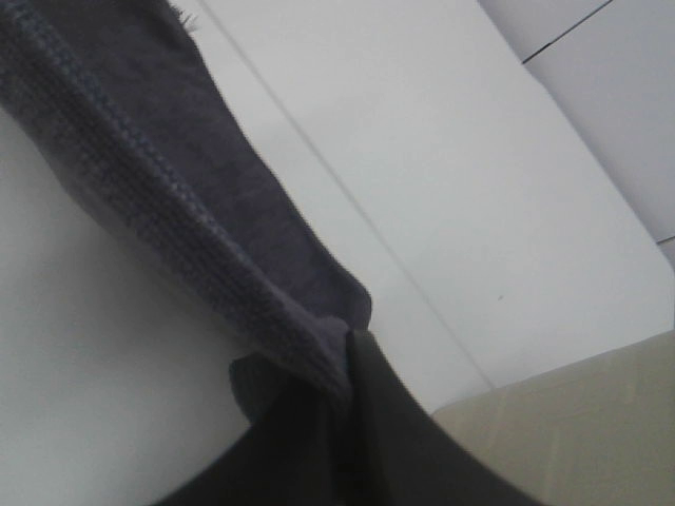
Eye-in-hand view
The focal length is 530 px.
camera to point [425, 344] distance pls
43.2 cm
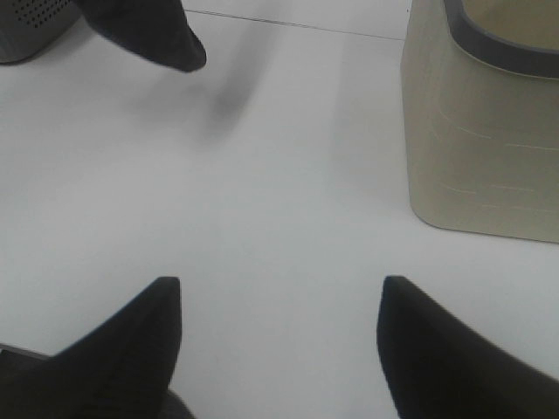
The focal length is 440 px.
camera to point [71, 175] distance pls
47.0 cm
